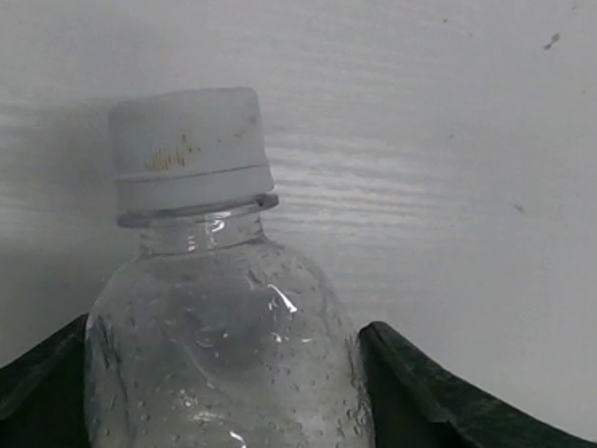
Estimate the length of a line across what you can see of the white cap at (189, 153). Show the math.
Actual span ≈ 2.1 cm
Edge pixels: (182, 93), (197, 206)
Apparent span = sqrt((197 - 182)^2 + (206 - 93)^2) = 114 px
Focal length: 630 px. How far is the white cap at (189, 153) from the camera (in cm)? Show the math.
Distance = focal length * actual span / apparent span = 630 * 2.1 / 114 = 11.6 cm
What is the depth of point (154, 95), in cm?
16.2
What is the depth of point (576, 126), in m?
0.199
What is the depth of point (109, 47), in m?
0.157
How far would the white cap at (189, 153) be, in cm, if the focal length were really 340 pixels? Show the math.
Distance = focal length * actual span / apparent span = 340 * 2.1 / 114 = 6.3 cm
